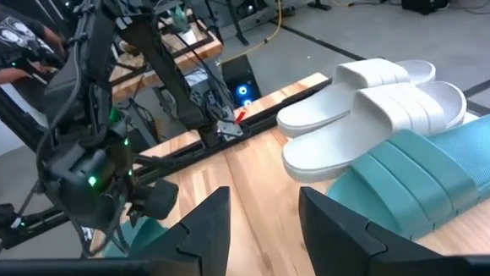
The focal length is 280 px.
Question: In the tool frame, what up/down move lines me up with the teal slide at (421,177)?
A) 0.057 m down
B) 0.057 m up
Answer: A)

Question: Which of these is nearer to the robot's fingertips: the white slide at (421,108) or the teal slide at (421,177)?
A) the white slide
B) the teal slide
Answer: B)

